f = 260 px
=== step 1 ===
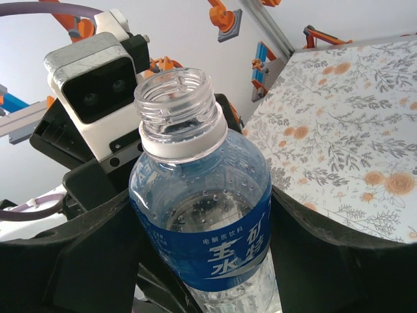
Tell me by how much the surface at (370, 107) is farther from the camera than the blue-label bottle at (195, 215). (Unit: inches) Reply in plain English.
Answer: By about 17.7 inches.
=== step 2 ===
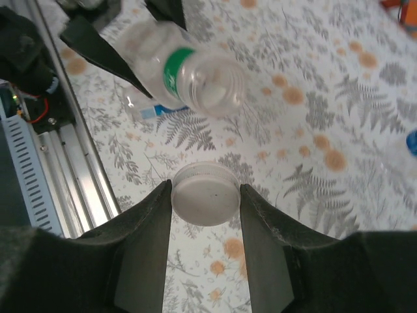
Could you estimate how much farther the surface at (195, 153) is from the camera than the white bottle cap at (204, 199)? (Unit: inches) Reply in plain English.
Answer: My estimate is 12.3 inches.
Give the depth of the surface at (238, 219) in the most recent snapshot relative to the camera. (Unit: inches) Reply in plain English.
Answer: I'd estimate 16.5 inches.
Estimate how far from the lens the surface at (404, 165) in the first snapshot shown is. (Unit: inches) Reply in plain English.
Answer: Close to 17.3 inches.
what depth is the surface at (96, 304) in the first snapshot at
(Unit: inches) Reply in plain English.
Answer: I'd say 3.2 inches.
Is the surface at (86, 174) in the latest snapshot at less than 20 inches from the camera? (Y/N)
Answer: Y
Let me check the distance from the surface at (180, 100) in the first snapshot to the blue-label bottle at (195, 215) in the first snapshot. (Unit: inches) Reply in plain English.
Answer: About 1.7 inches apart.
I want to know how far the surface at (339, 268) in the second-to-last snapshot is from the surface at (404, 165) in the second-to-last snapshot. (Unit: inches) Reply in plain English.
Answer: It's about 19.2 inches.
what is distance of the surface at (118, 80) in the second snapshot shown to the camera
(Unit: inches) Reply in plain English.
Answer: Depth: 19.9 inches.
